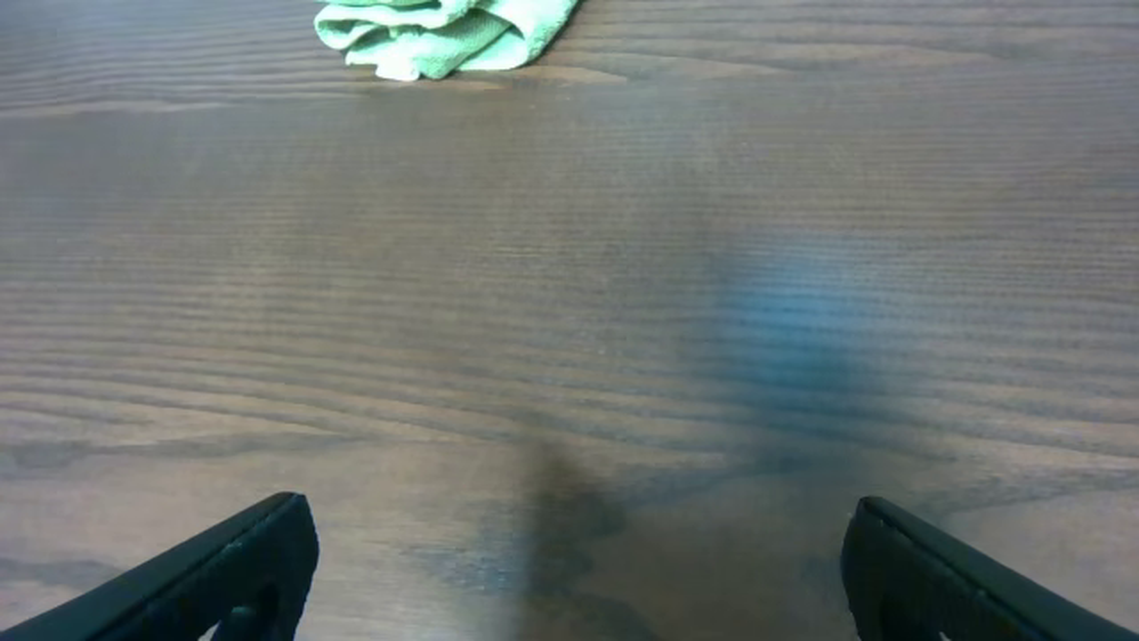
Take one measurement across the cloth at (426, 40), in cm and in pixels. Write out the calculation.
True span ≈ 12.5 cm
Edges: (321, 40), (550, 40)
Span in pixels = 550 − 321 = 229 px
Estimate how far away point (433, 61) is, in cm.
28.9
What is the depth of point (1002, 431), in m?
0.175
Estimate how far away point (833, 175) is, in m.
0.232
